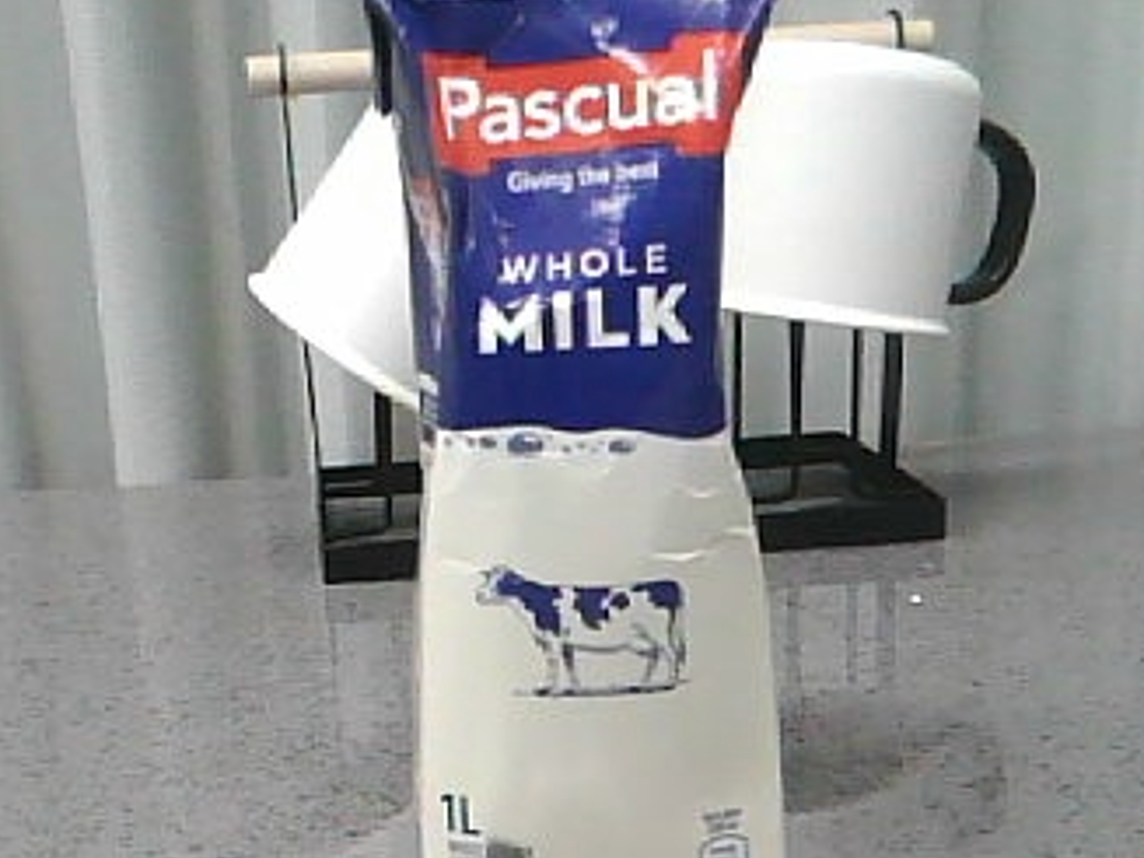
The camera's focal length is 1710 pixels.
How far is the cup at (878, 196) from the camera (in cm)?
53.1
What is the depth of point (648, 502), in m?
0.306
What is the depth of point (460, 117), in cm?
29.5
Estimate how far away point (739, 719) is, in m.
0.330
